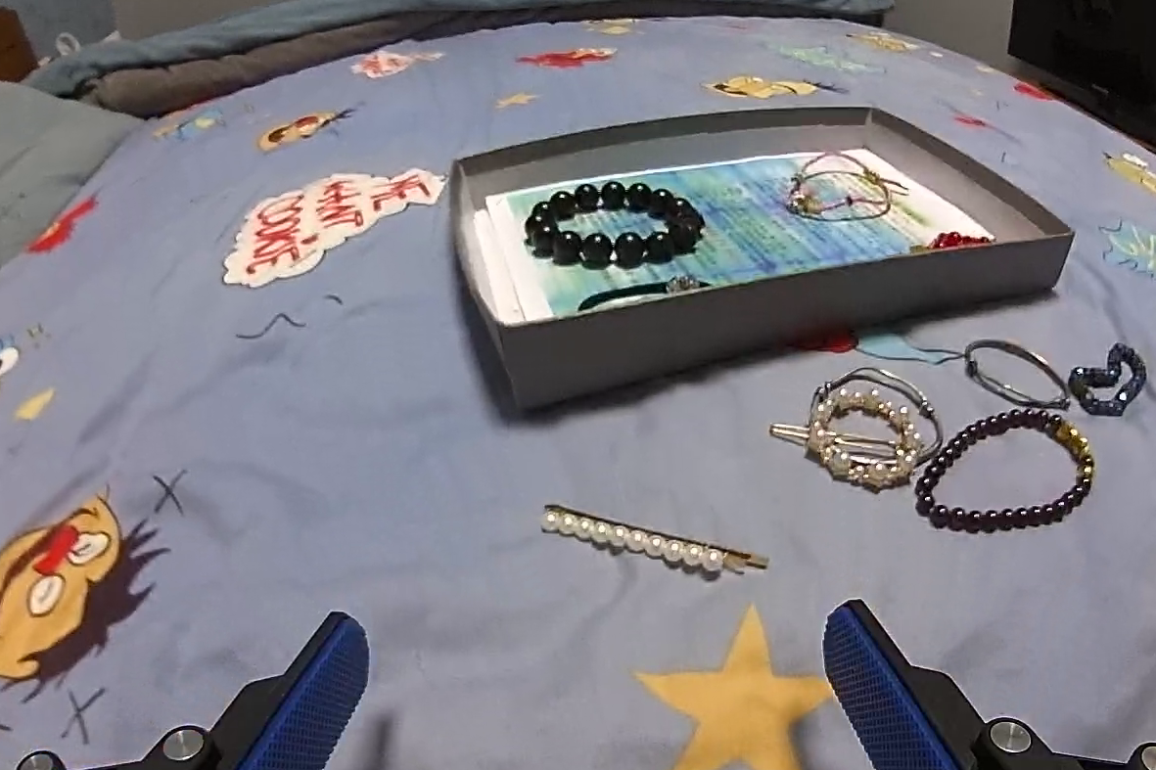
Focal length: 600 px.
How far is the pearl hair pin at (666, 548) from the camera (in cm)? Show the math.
Physical size ≈ 6.0 cm
Endpoints: (543, 517), (745, 568)
Apparent size = √((745 - 543)² + (568 - 517)²) = 208 px
Distance = focal length · physical size / apparent size = 600 · 6.0 / 208 = 17.3 cm
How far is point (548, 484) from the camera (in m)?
0.187
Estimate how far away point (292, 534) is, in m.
0.173
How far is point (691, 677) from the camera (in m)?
0.137
